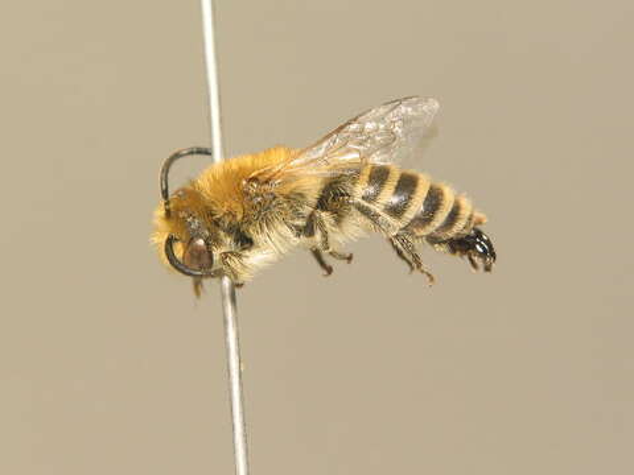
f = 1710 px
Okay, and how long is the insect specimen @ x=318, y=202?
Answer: It measures roughly 1.1cm.
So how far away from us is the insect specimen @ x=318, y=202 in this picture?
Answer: The depth is 5.9cm.
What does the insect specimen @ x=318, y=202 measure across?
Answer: Approximately 0.4cm.
